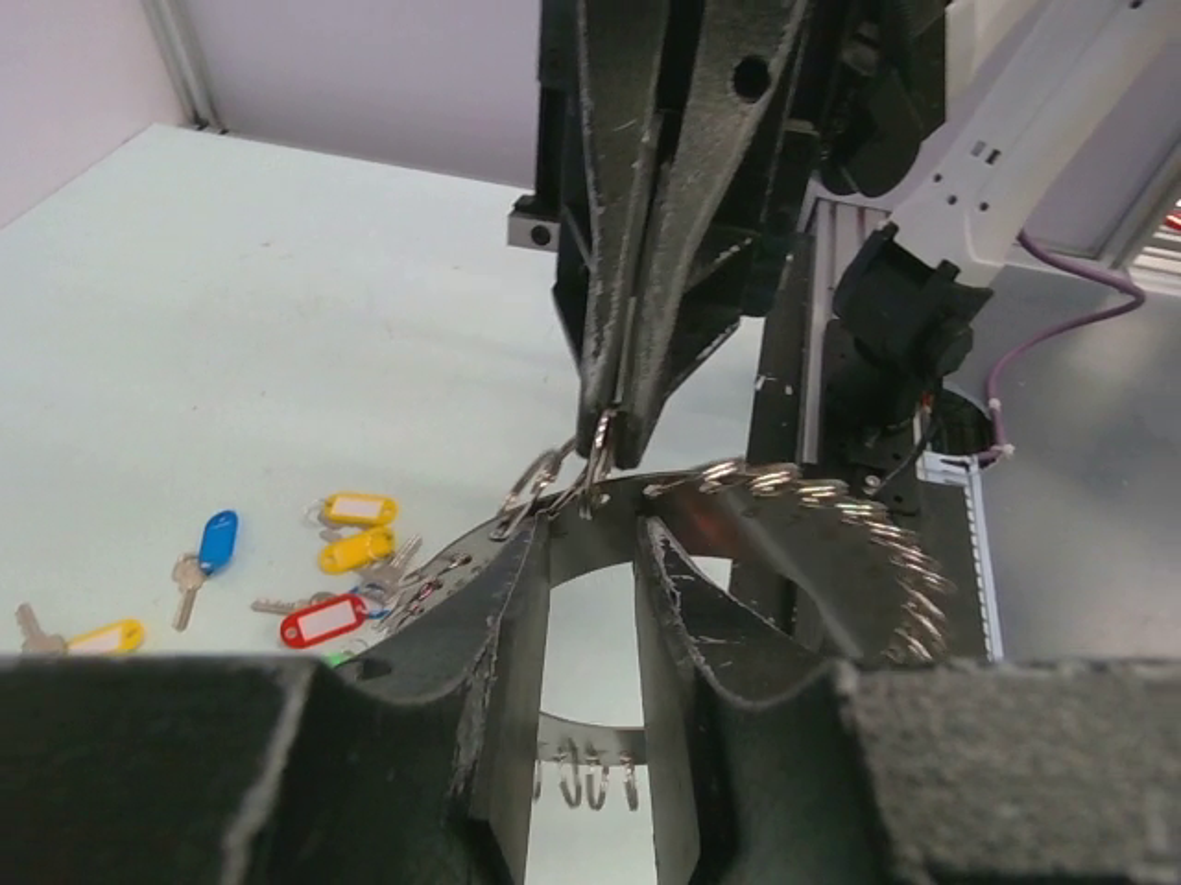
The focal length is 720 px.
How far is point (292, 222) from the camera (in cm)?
69.7
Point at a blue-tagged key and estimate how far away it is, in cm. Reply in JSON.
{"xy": [218, 535], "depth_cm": 45.0}
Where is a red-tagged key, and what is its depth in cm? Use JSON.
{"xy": [322, 622], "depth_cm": 41.8}
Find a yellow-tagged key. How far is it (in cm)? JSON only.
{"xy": [371, 544], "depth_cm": 45.5}
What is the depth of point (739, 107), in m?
0.15
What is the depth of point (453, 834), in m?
0.07
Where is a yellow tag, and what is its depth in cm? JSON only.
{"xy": [351, 507], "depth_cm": 47.5}
